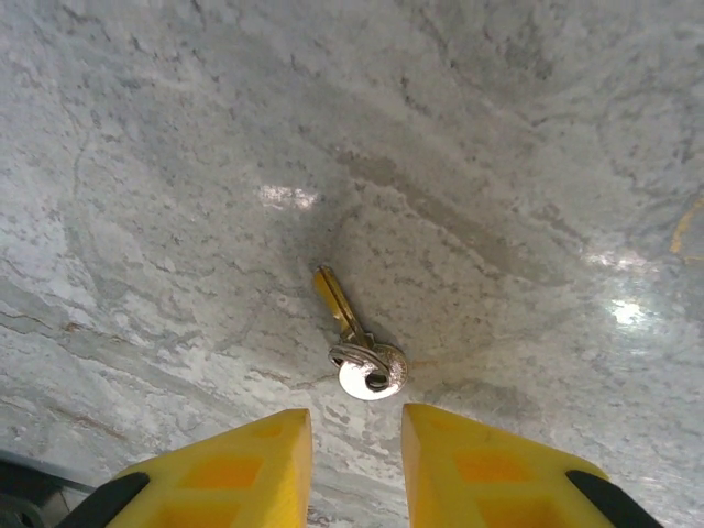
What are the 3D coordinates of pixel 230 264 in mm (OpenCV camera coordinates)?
(-27, 0, 94)

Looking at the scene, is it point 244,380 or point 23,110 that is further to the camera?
point 244,380

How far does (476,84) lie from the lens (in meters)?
0.066

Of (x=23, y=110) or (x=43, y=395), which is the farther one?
(x=43, y=395)

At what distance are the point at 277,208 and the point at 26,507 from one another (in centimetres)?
17.4

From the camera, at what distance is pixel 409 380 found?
0.326 feet

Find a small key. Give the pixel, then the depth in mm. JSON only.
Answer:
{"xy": [363, 350], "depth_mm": 93}

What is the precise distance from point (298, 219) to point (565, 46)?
0.172 feet

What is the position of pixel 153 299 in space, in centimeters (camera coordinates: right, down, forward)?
(-4.9, 0.9, 10.4)

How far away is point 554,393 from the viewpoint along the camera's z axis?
9.2 cm

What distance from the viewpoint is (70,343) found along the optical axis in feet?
0.395

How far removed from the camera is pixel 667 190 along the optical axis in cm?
6.8

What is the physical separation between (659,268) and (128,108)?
3.97 inches

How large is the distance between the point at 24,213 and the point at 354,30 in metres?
0.088

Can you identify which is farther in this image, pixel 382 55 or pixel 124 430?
pixel 124 430

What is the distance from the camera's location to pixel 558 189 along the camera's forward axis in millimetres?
71

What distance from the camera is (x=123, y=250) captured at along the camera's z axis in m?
0.099

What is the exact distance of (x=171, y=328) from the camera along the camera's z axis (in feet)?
0.355
